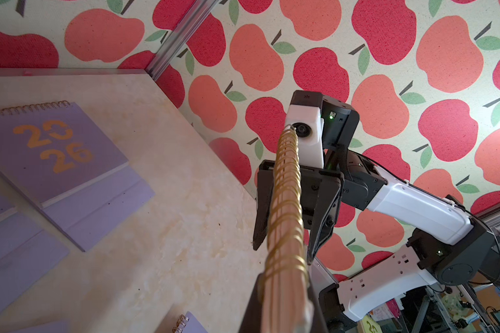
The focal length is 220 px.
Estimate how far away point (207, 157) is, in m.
0.650
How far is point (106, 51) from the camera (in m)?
0.517
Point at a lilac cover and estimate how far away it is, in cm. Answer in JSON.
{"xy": [26, 161], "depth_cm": 29.4}
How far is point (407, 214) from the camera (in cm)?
33.6
